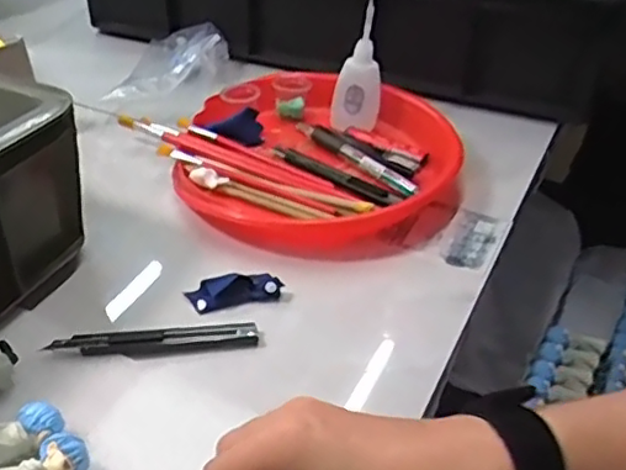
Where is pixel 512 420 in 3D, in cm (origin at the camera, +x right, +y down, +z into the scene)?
(8.4, 7.9, 29.8)

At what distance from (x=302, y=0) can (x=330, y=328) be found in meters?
0.403

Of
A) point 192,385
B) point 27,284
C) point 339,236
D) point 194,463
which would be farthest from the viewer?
point 339,236

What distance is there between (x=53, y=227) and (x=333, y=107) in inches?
12.10

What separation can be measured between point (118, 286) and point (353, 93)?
293 mm

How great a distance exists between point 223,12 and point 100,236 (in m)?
0.330

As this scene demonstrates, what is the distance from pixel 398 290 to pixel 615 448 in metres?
0.241

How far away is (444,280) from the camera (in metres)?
0.531

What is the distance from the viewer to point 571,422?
0.965 ft

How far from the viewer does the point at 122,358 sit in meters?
0.432

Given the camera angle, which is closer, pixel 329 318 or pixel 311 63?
pixel 329 318

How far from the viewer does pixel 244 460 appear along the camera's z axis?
288 millimetres

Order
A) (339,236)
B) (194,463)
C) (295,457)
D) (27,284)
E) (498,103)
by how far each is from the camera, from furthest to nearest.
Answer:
(498,103), (339,236), (27,284), (194,463), (295,457)

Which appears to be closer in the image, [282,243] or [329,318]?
[329,318]

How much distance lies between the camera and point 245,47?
0.792m

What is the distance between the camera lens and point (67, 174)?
494 mm

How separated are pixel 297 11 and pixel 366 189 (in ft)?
0.834

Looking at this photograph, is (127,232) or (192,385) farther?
(127,232)

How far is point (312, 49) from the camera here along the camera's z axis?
30.18 inches

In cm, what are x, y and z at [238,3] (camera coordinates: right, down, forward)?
(-8.2, -24.4, 76.8)

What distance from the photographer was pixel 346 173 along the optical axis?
61.6 cm

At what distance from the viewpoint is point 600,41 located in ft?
2.420

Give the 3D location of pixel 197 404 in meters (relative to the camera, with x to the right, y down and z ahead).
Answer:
(-0.070, 0.103, 0.410)
